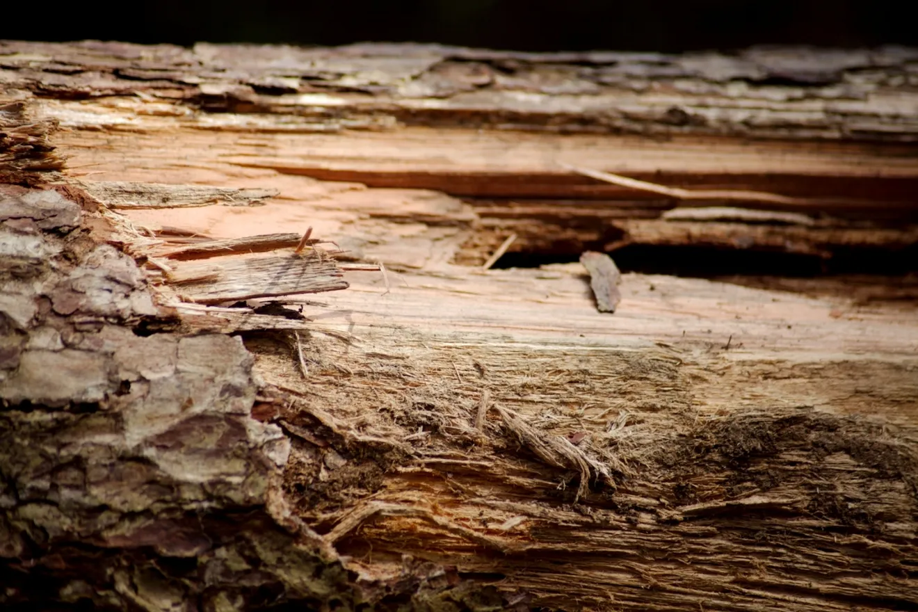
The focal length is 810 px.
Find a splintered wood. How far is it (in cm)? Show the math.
Position in the image: (255, 277)
Opposite edges: (167, 281), (341, 275)
Span in the image = sqrt((341 - 167)^2 + (281 - 275)^2) = 174 px
Physical span ≈ 5.8 cm
Distance = focal length * physical span / span in the image = 810 * 5.8 / 174 = 27.0 cm
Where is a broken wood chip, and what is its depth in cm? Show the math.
Position in the image: (170, 194)
Opposite edges: (80, 184), (275, 195)
Span in the image = sqrt((275 - 80)^2 + (195 - 184)^2) = 195 px
Physical span ≈ 6.9 cm
Distance = focal length * physical span / span in the image = 810 * 6.9 / 195 = 28.7 cm
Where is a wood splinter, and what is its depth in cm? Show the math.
Position in the image: (603, 280)
Opposite edges: (594, 252), (613, 311)
Span in the image = sqrt((613 - 594)^2 + (311 - 252)^2) = 62 px
Physical span ≈ 2.5 cm
Distance = focal length * physical span / span in the image = 810 * 2.5 / 62 = 32.7 cm
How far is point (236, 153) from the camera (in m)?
0.326
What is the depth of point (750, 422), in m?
0.272
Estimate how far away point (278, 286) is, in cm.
27.0
